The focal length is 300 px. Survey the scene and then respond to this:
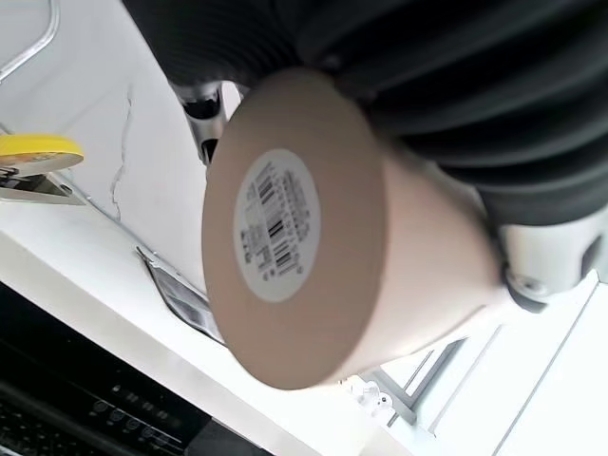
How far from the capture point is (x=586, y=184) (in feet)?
0.185

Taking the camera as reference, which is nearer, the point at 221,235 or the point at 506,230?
the point at 506,230

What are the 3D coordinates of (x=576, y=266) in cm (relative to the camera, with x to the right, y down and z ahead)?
(6.7, 0.5, 7.5)

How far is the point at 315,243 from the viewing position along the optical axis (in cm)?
7.1

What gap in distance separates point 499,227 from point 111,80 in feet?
3.193

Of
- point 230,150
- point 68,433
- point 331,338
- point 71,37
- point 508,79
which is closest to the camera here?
point 508,79

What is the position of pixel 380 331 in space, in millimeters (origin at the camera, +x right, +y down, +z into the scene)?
(15, 19, 64)

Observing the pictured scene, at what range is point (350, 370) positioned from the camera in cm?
6.8

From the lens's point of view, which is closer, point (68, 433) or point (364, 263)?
point (364, 263)

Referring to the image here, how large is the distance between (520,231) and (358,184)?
0.136 ft

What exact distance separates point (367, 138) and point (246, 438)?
0.428 metres

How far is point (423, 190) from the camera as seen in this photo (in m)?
0.064

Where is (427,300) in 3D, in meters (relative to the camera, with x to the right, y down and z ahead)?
(0.028, 0.013, 0.071)

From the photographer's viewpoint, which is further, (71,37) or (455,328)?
(71,37)

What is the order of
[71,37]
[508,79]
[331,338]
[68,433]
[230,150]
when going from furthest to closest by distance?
[71,37] > [68,433] > [230,150] > [331,338] > [508,79]

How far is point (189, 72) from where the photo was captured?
84mm

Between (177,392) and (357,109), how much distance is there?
0.382 metres

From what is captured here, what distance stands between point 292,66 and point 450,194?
5.0 centimetres

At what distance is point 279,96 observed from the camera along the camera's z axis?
0.257 ft

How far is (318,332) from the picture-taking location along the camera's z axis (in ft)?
0.233

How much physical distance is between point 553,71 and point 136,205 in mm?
901

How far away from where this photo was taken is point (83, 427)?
1.089 ft

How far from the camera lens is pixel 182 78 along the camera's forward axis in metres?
0.086
